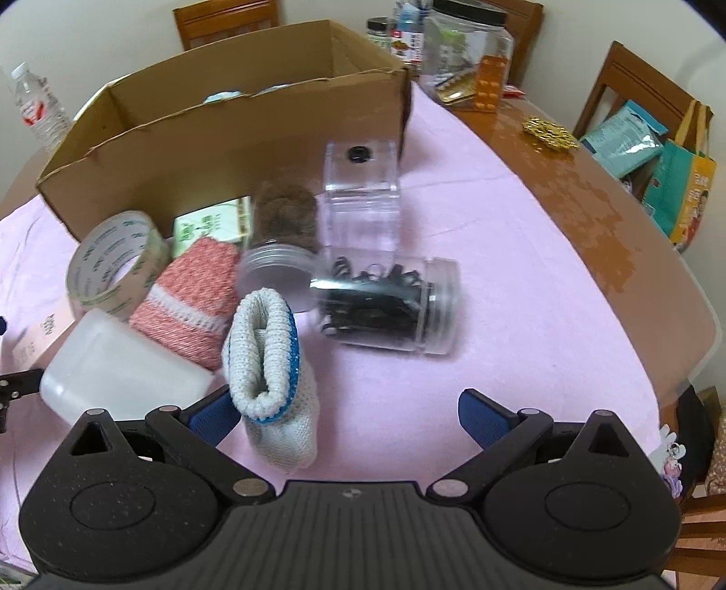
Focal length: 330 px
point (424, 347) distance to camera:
0.17 m
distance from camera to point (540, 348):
0.19 m
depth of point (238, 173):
0.22 m
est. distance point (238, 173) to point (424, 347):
0.18 m
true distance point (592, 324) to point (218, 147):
0.29 m
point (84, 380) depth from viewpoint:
0.12 m
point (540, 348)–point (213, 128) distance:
0.25 m
